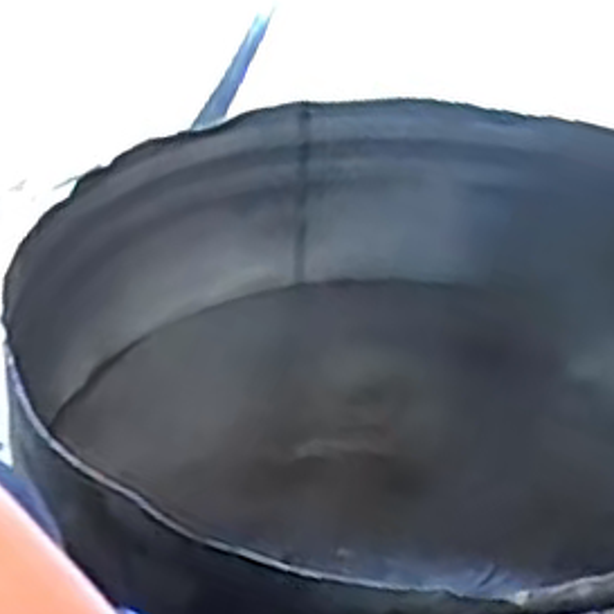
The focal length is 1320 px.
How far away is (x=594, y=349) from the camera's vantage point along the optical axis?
1083mm

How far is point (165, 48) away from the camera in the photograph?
2.132 metres

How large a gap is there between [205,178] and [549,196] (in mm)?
290

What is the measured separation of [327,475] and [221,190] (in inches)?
9.86

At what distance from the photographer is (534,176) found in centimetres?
111.3

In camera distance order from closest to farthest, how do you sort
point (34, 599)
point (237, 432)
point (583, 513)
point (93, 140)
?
point (34, 599)
point (583, 513)
point (237, 432)
point (93, 140)

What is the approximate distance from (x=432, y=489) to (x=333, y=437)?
0.322 feet

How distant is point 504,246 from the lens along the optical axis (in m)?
1.142

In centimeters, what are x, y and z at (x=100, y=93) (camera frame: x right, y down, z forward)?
(-33.7, -34.8, 212.0)

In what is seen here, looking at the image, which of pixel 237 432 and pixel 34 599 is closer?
pixel 34 599

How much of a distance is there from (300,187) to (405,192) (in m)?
0.091

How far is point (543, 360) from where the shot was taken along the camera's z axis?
1.106 meters

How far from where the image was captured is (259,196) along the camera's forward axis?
3.653 feet

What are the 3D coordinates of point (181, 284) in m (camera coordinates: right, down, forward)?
(-0.106, -0.019, 1.113)

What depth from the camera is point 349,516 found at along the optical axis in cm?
104.6

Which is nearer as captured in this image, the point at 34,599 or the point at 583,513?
the point at 34,599

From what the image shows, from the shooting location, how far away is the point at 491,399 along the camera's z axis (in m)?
1.102

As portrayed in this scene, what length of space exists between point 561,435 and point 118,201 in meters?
0.394

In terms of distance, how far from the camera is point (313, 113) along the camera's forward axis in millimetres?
1082

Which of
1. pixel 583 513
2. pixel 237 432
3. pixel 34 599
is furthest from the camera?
pixel 237 432

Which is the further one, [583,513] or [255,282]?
[255,282]

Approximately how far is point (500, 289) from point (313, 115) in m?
0.225

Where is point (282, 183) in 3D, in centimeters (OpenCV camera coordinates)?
(-2.1, -10.5, 111.2)
